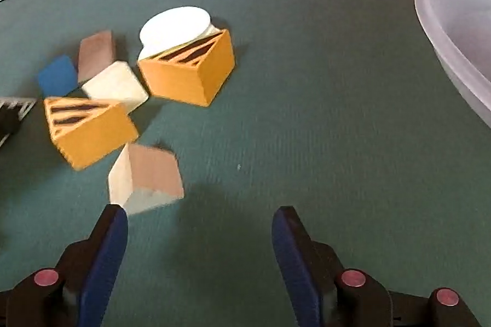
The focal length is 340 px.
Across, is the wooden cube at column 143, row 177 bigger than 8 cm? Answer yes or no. no
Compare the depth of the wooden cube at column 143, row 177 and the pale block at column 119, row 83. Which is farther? That would be the pale block.
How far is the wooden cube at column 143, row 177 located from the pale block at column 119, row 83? About 7.4 cm.
